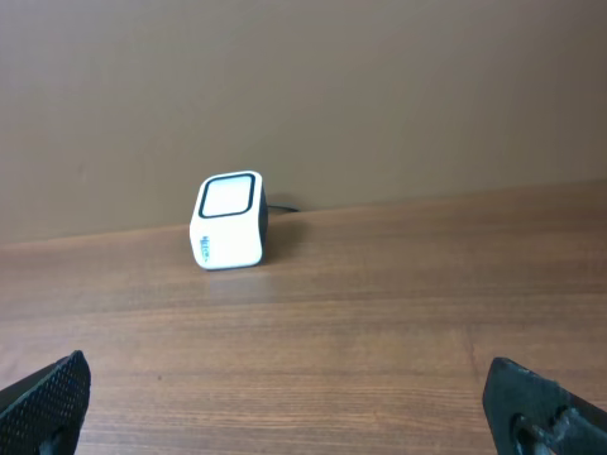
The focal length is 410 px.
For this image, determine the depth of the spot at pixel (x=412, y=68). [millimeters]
534 mm
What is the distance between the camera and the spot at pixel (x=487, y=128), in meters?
0.559 m
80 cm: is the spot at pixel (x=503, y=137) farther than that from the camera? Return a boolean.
false
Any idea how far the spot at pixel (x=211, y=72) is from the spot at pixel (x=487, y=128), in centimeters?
38.3 cm
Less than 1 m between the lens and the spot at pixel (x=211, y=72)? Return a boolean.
true
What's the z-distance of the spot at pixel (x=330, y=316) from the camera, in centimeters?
40.1 cm
